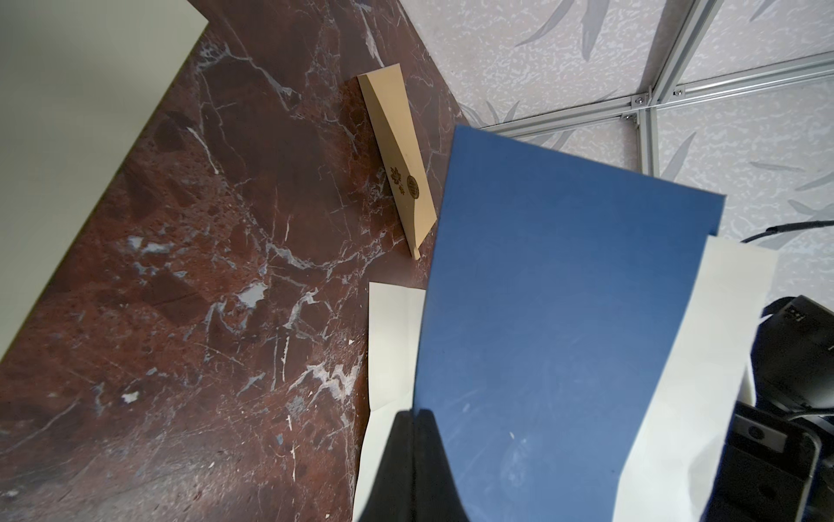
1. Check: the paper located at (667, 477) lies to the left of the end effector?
No
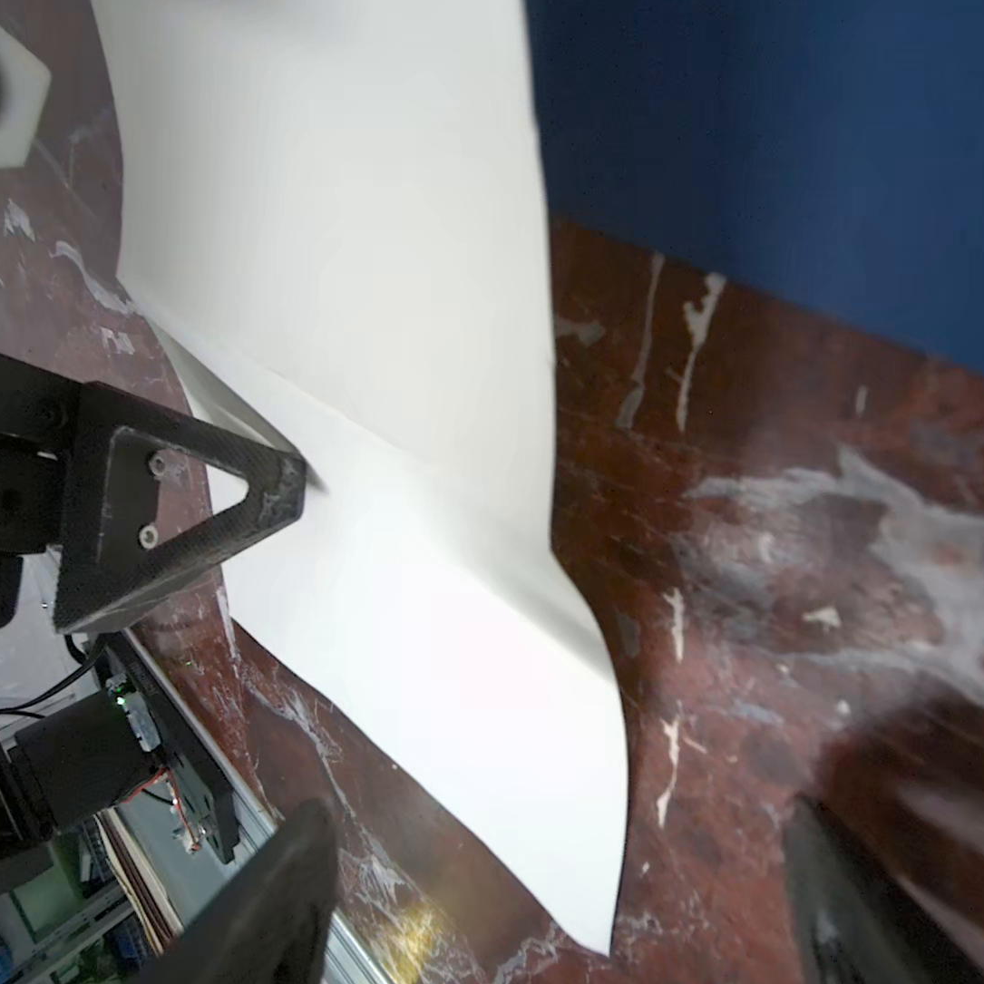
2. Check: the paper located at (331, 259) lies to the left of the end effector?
Yes
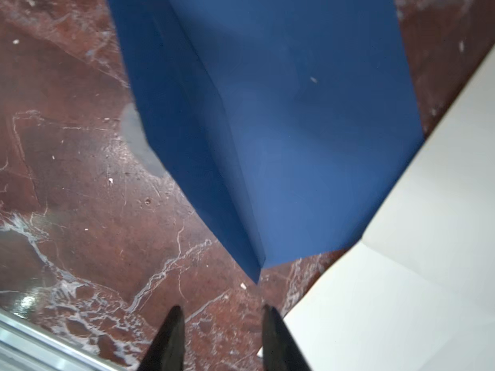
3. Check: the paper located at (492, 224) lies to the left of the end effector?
No
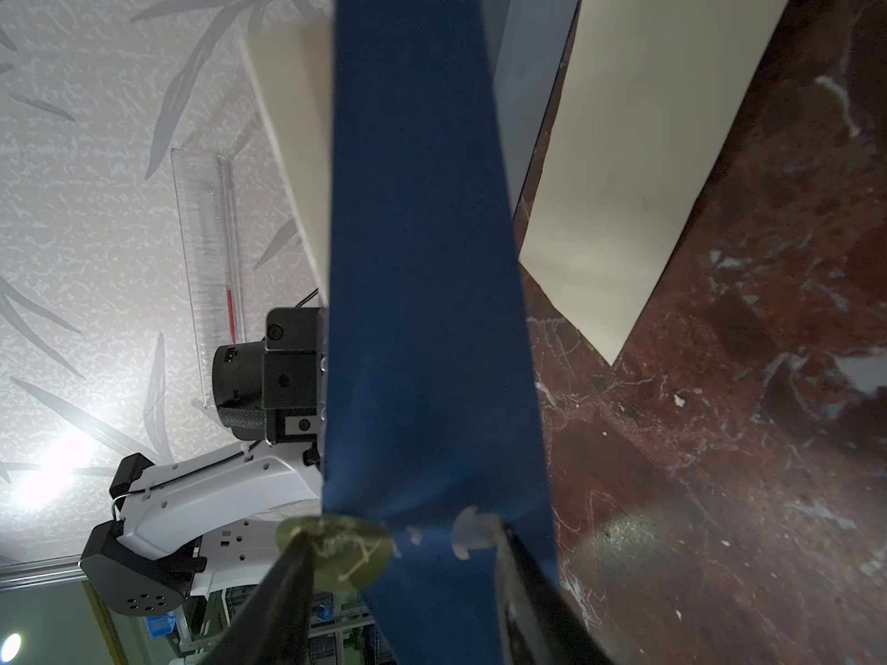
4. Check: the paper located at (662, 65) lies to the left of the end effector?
No
